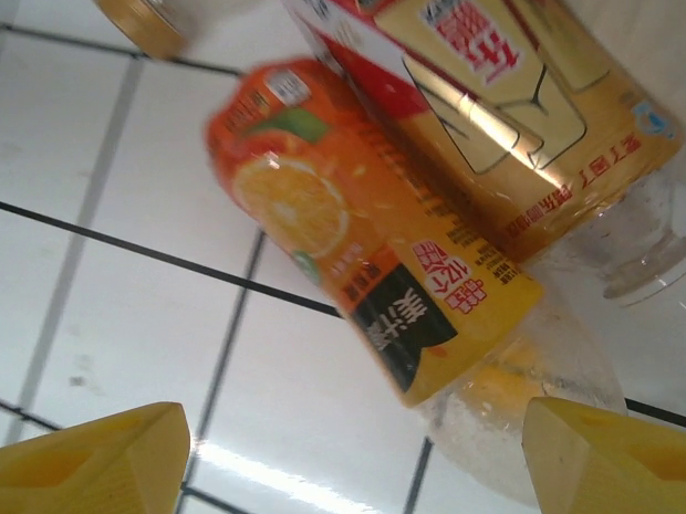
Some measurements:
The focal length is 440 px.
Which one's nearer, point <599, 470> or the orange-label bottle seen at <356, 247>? point <599, 470>
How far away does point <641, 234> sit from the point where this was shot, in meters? 0.132
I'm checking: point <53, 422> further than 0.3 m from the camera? No.
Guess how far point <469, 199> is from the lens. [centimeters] 14.6
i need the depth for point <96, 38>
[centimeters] 24.2
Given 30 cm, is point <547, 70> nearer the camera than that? Yes.
